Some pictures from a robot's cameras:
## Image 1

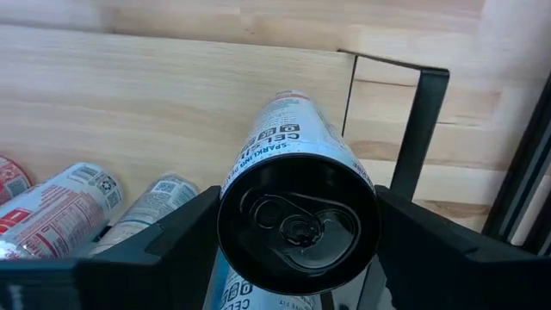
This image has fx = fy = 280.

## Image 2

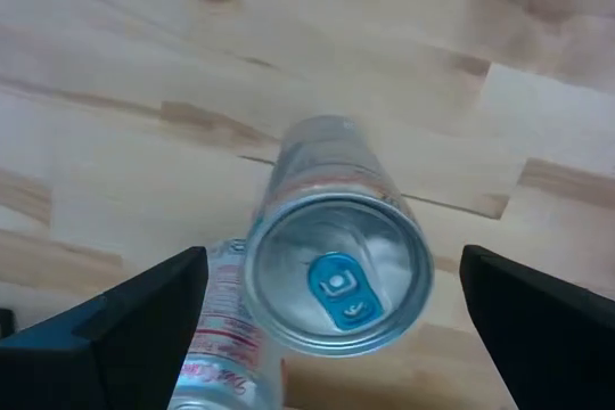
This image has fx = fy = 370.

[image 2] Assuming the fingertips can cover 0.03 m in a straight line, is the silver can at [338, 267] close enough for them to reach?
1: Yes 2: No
1
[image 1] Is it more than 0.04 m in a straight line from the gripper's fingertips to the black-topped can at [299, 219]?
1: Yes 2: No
2
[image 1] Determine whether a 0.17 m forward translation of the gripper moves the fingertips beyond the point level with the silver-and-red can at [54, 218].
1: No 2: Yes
2
